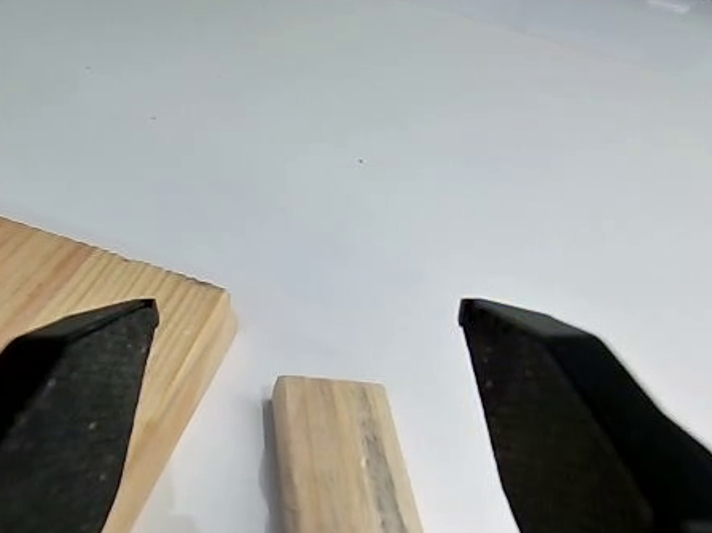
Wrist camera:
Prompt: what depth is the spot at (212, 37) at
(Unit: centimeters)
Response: 35.2 cm

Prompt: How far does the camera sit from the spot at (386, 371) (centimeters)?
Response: 17.6 cm

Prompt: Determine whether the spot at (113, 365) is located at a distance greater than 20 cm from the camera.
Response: no

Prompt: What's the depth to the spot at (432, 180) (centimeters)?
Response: 26.1 cm

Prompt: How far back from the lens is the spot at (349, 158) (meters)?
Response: 0.267 m

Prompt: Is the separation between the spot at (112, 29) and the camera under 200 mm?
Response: no

